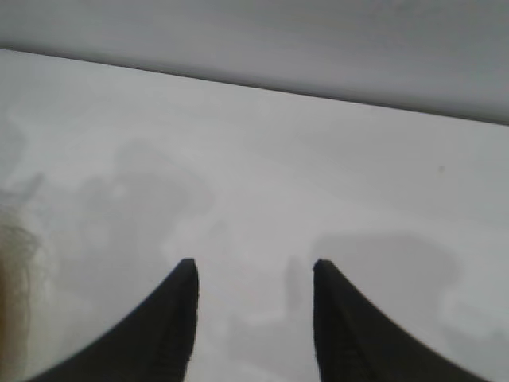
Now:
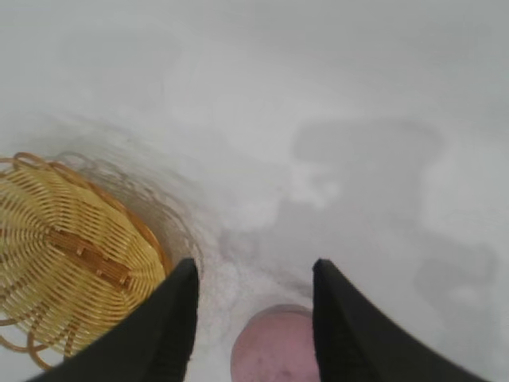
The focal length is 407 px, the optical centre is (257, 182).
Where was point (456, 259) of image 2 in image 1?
out of view
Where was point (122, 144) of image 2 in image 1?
hidden
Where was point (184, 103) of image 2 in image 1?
hidden
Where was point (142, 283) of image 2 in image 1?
out of view
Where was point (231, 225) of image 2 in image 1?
out of view
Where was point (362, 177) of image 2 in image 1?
hidden
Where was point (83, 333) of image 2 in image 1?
out of view
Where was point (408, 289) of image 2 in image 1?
out of view
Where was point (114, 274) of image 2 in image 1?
out of view
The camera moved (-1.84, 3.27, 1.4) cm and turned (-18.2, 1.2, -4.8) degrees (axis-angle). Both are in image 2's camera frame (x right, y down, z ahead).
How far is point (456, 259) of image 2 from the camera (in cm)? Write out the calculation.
In image 1: out of view, so can't triangulate
Depth by eye ≈ 23.0 cm
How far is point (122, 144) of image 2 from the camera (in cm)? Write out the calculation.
In image 1: hidden, so can't triangulate
Depth by eye ≈ 28.6 cm
